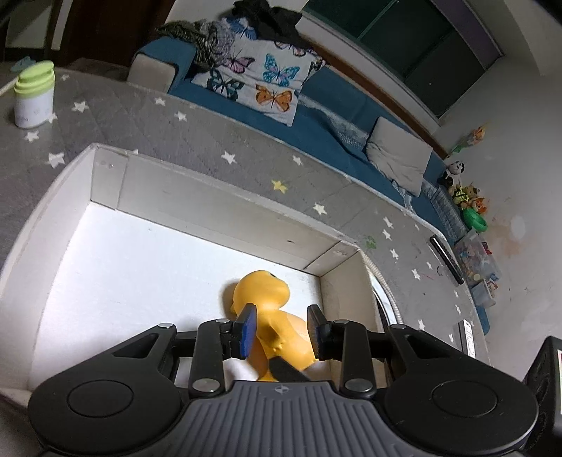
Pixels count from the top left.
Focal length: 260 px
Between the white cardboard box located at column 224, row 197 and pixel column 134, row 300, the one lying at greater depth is the white cardboard box located at column 224, row 197.
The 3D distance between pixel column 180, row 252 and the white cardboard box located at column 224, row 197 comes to 6.7 cm.
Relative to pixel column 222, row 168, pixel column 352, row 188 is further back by 18.8 cm.
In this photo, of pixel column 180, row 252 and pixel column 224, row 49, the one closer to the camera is pixel column 180, row 252.
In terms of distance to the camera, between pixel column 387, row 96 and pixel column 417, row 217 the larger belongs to pixel column 387, row 96.
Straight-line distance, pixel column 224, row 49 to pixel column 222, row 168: 113.8 cm.
